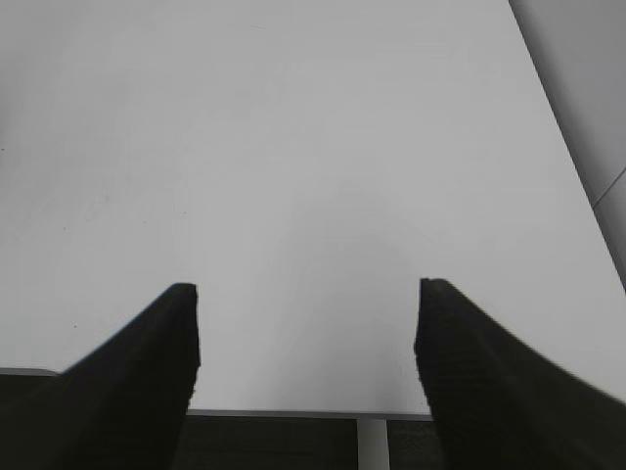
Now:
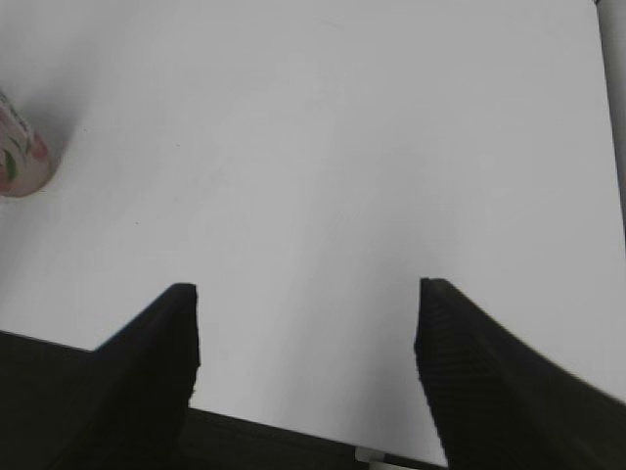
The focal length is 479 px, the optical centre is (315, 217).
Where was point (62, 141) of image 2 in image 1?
out of view
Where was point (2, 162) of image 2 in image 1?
out of view
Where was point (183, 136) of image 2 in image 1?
[98, 132]
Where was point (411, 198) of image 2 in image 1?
[350, 153]
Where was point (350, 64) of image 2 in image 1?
[266, 47]
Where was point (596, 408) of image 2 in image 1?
on the gripper
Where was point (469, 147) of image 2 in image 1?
[399, 100]
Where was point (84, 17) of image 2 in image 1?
out of view
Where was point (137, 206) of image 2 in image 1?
[51, 206]
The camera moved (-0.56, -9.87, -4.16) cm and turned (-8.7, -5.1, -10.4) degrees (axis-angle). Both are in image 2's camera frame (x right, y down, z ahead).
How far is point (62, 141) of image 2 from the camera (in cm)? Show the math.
Same point in image 1: out of view, so can't triangulate
Depth by eye ≈ 48.9 cm
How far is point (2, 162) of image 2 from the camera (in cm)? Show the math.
Same point in image 1: out of view, so can't triangulate
Depth by eye ≈ 39.0 cm
